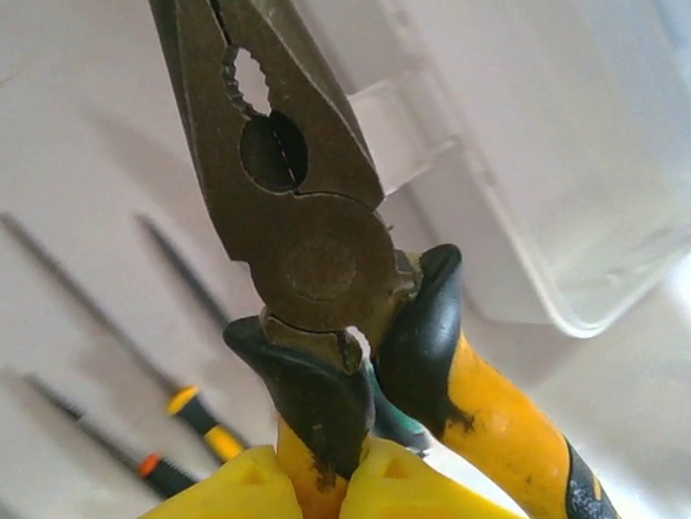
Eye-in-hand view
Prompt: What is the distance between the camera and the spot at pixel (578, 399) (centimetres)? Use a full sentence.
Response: The estimated depth of the spot at pixel (578, 399) from the camera is 34.7 cm.

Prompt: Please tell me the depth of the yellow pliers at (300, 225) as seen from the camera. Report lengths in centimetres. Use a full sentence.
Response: In this image, the depth of the yellow pliers at (300, 225) is roughly 7.0 cm.

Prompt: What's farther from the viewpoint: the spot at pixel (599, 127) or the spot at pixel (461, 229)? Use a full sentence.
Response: Of the two, the spot at pixel (599, 127) and the spot at pixel (461, 229), the farther is the spot at pixel (599, 127).

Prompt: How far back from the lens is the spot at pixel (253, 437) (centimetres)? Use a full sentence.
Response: Looking through the camera, the spot at pixel (253, 437) is about 26.3 cm away.

